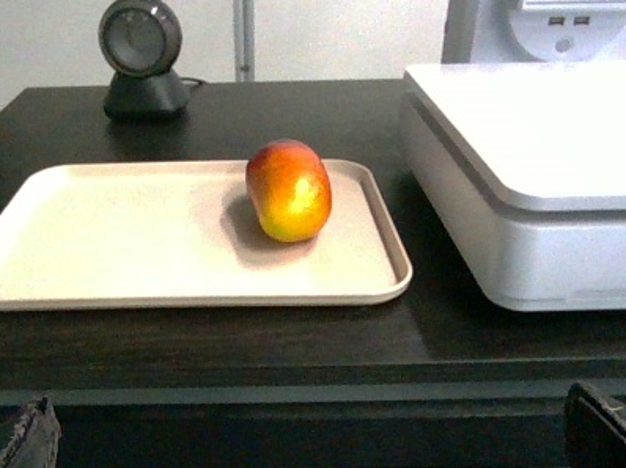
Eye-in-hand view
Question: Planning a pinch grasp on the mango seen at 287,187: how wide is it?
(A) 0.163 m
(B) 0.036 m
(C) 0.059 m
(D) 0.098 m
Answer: C

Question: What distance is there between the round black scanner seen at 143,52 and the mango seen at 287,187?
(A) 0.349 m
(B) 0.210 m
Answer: A

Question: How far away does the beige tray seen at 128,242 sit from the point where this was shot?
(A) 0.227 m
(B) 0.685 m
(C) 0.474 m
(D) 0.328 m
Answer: C

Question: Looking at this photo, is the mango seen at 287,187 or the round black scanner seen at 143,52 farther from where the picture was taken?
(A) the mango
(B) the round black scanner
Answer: B

